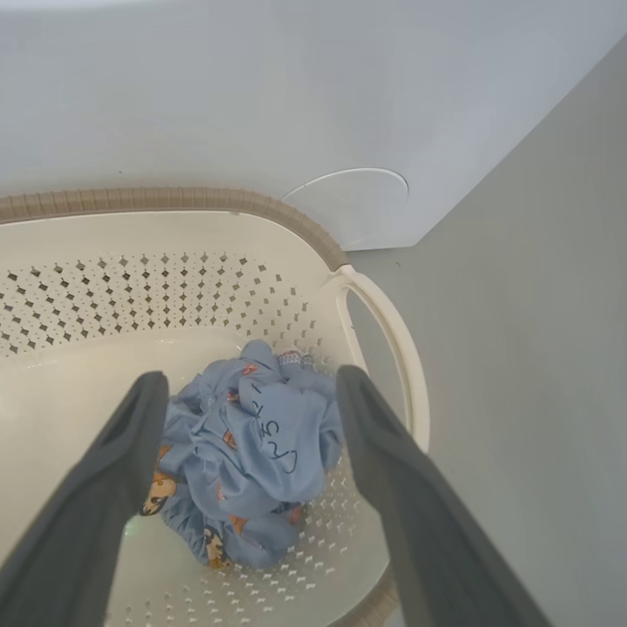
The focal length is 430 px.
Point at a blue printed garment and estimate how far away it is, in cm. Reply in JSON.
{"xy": [251, 451], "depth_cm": 22.1}
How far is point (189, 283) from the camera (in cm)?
28.9
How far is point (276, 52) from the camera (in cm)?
17.2
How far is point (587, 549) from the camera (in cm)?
34.7
